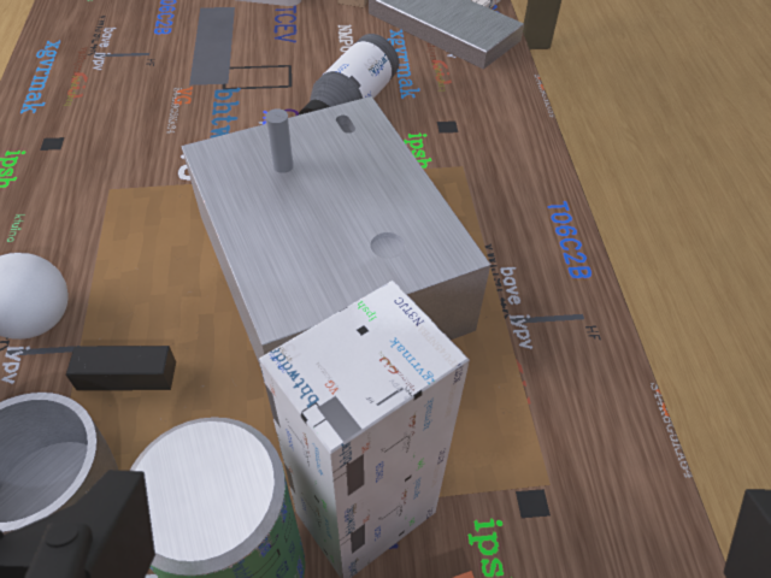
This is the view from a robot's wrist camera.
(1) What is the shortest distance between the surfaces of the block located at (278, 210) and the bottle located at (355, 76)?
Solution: Approximately 1.3 inches
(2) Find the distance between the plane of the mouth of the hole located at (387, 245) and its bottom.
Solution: Approximately 0.2 inches
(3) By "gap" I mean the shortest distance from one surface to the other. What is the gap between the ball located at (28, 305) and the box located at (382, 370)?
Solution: Approximately 8.0 inches
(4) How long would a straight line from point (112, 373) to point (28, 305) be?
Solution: Approximately 2.7 inches
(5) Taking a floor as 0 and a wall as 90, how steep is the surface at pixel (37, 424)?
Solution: Approximately 88°
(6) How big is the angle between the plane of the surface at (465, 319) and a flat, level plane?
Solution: Approximately 90°
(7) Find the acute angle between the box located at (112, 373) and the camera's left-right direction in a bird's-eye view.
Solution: Approximately 1°
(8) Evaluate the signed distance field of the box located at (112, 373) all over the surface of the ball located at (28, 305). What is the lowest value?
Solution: Approximately 1.0 inches
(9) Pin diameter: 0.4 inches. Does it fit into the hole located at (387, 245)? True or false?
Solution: True
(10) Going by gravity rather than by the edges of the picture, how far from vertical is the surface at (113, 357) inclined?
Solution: Approximately 90°
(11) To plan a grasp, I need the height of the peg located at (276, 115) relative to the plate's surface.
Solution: Approximately 1.7 inches
